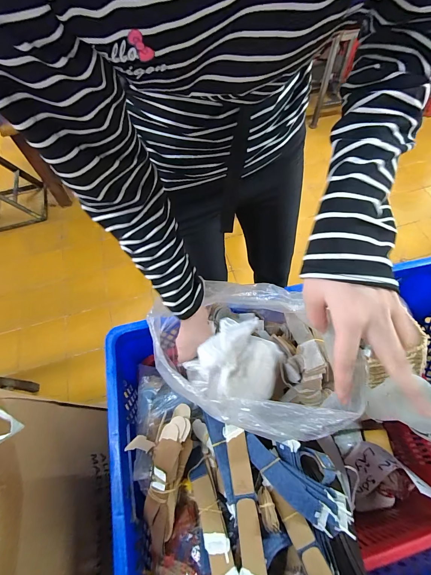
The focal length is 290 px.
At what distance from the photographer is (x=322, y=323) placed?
0.28 metres

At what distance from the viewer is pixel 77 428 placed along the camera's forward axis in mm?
607

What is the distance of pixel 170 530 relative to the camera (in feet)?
1.39

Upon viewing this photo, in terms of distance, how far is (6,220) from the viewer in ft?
5.20

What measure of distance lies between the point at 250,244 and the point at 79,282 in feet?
3.17

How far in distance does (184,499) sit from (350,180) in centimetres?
50.9

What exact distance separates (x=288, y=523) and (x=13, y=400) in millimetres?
486

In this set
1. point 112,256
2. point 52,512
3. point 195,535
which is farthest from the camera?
point 112,256

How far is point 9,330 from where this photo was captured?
4.099 ft

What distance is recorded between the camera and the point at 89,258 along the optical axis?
57.08 inches

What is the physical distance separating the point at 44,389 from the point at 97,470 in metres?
0.69

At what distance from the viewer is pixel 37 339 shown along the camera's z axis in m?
1.24

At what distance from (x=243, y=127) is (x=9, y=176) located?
6.547 ft

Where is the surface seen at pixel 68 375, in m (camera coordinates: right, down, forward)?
(-0.597, 0.359, 1.167)

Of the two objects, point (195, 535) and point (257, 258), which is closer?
point (195, 535)

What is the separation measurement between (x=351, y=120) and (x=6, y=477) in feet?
1.99

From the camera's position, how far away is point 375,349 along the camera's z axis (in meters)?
0.24

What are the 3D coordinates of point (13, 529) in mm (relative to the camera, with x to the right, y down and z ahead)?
(-264, 316, 375)

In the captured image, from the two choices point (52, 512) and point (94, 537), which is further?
point (94, 537)

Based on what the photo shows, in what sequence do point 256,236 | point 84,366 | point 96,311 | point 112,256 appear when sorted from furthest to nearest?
point 112,256 > point 96,311 > point 84,366 > point 256,236

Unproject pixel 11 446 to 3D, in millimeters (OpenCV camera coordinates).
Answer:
(-316, 246, 443)

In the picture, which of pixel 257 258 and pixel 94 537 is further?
pixel 257 258

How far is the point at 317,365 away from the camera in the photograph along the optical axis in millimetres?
414
